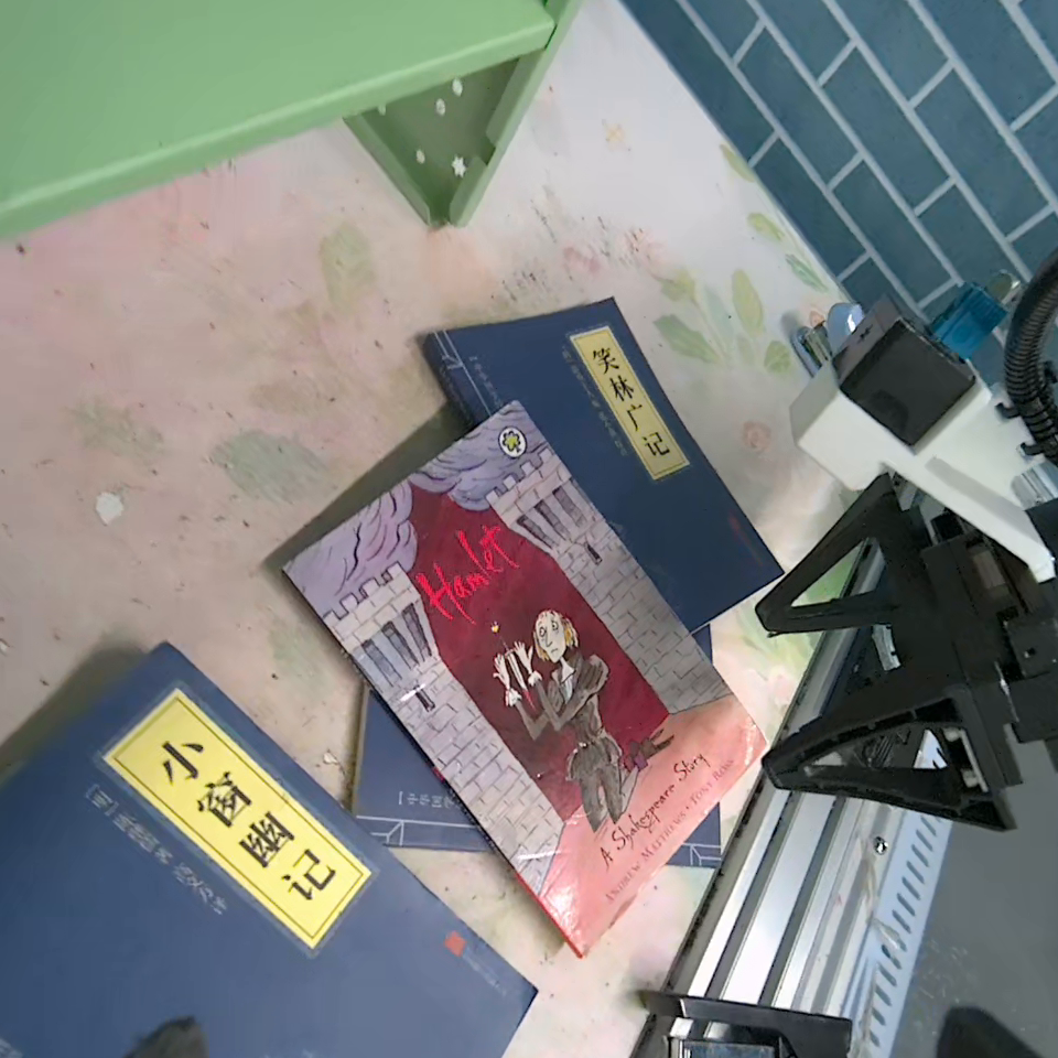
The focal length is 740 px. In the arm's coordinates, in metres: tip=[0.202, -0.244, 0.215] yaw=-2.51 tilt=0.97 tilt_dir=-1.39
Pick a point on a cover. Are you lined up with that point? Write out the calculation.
Cover: at (564, 365)
Going straight down, the gripper lands at: (252, 978)
Error right in the picture: about 0.125 m
Error up in the picture: about 0.284 m
Picture right, in the arm's axes = (cos(yaw), sin(yaw)) = (cos(-2.51), sin(-2.51)) = (-0.807, -0.590)
Picture up, in the arm's axes = (-sin(yaw), cos(yaw)) = (0.590, -0.807)
Move = error right * picture right + error up * picture up = 0.125 * (-0.807, -0.590) + 0.284 * (0.590, -0.807) = (0.067, -0.303) m
New position = tip + move = (0.202, -0.244) + (0.067, -0.303) = (0.269, -0.547) m
Length of the move = sqrt(0.067^2 + (-0.303)^2) = 0.310 m
Lined up (within 0.02 m)? 0.310 >= 0.02, so no
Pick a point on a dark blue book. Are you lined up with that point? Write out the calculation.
Dark blue book: at (160, 883)
Going straight down, the gripper lands at: (252, 978)
Error right in the picture: about -0.032 m
Error up in the picture: about 0.027 m
Picture right, in the arm's axes = (cos(yaw), sin(yaw)) = (cos(-2.51), sin(-2.51)) = (-0.807, -0.590)
Picture up, in the arm's axes = (-sin(yaw), cos(yaw)) = (0.590, -0.807)
Move = error right * picture right + error up * picture up = -0.032 * (-0.807, -0.590) + 0.027 * (0.590, -0.807) = (0.042, -0.003) m
New position = tip + move = (0.202, -0.244) + (0.042, -0.003) = (0.244, -0.247) m
Length of the move = sqrt(0.042^2 + (-0.003)^2) = 0.042 m
Lined up (within 0.02 m)? 0.042 >= 0.02, so no
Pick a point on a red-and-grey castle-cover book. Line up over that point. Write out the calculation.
Red-and-grey castle-cover book: at (490, 603)
Going straight down, the gripper lands at: (252, 978)
Error right in the picture: about 0.081 m
Error up in the picture: about 0.139 m
Picture right, in the arm's axes = (cos(yaw), sin(yaw)) = (cos(-2.51), sin(-2.51)) = (-0.807, -0.590)
Picture up, in the arm's axes = (-sin(yaw), cos(yaw)) = (0.590, -0.807)
Move = error right * picture right + error up * picture up = 0.081 * (-0.807, -0.590) + 0.139 * (0.590, -0.807) = (0.017, -0.160) m
New position = tip + move = (0.202, -0.244) + (0.017, -0.160) = (0.219, -0.404) m
Length of the move = sqrt(0.017^2 + (-0.160)^2) = 0.161 m
Lined up to begin with (within 0.02 m)? 0.161 >= 0.02, so no
